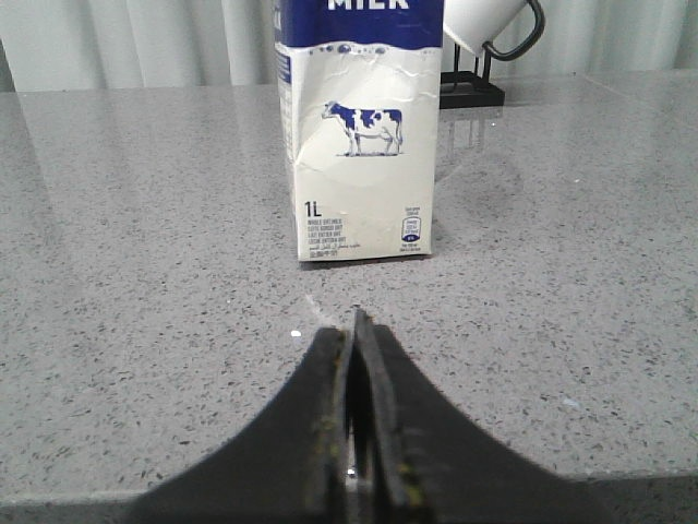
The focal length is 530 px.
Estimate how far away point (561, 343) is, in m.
0.228
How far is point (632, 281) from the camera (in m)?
0.269
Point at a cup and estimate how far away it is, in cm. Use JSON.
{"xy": [473, 22], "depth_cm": 52.1}
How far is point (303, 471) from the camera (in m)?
0.064
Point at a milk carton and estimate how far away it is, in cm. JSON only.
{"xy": [360, 60], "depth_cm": 24.3}
